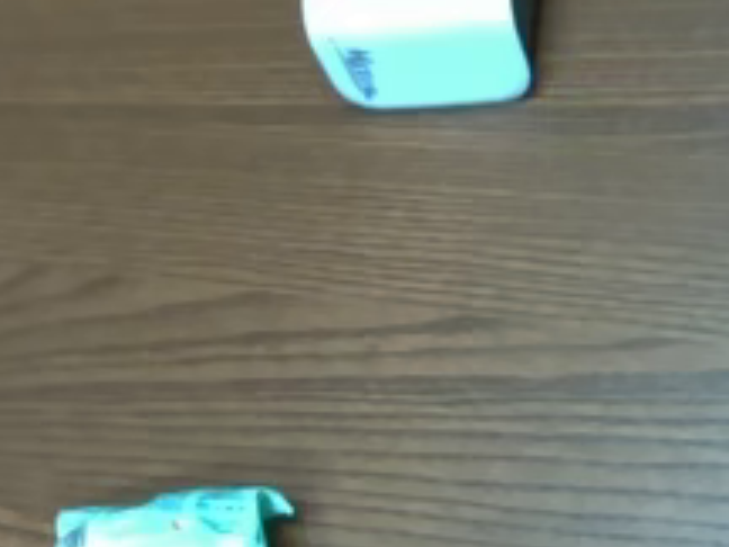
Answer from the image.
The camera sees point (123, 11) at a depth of 59.1 cm.
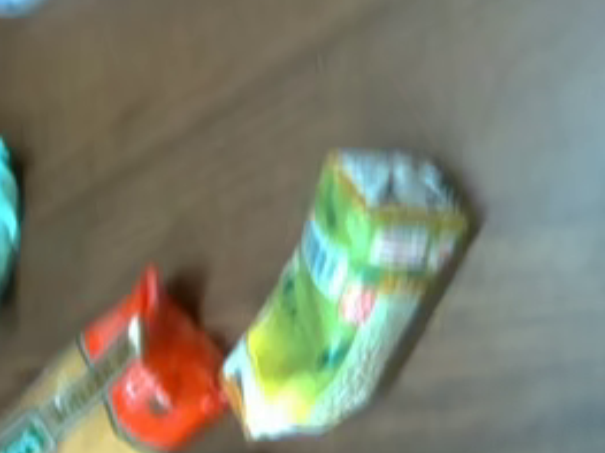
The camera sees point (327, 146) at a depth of 35.1 cm.
